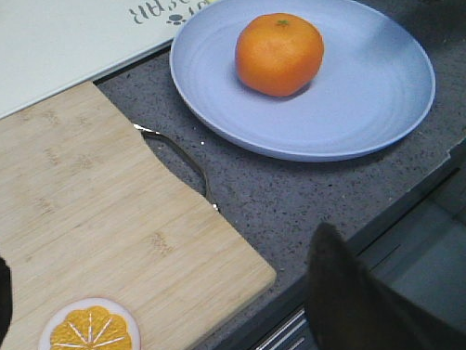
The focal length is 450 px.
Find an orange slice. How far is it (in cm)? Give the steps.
Pixel: (89, 343)
Endpoints: (38, 349), (139, 349)
Size in the image = 139 - 38 = 101 px
Actual size ≈ 5.8 cm
Depth = focal length × actual size / size in the image = 450 × 5.8 / 101 = 25.8 cm
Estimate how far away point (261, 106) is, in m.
0.408
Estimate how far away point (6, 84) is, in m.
0.427
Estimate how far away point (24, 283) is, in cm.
29.0
